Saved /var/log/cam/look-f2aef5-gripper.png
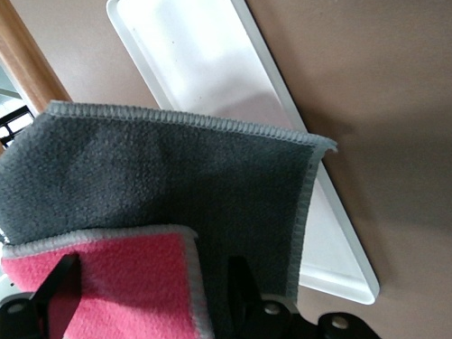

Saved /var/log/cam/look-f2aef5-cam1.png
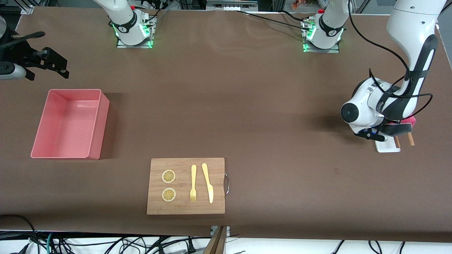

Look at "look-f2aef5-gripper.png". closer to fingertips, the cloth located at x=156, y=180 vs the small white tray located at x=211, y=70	the cloth
